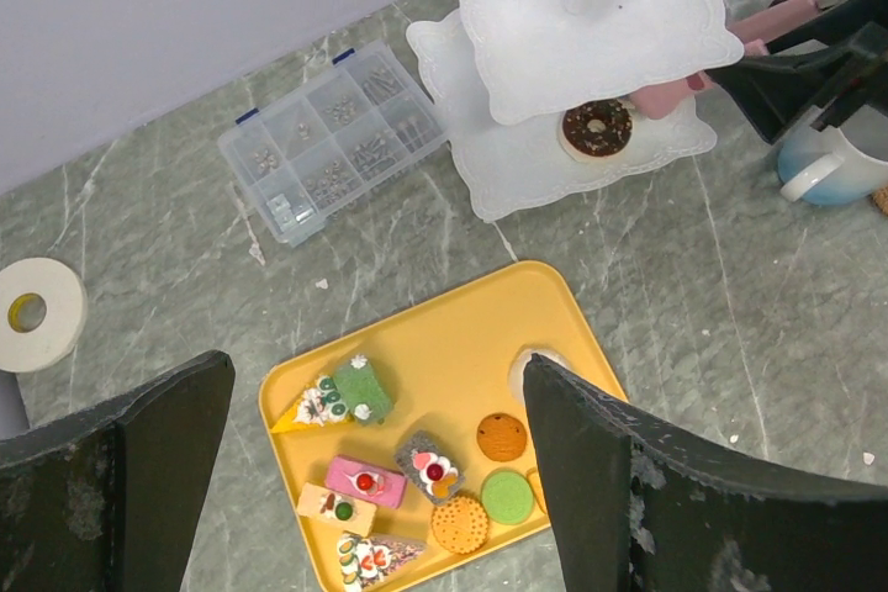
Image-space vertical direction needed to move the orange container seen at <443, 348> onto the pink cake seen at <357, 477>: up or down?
down
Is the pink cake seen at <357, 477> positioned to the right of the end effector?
nope
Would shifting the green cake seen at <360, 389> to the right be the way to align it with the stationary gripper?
yep
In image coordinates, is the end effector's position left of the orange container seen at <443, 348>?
yep
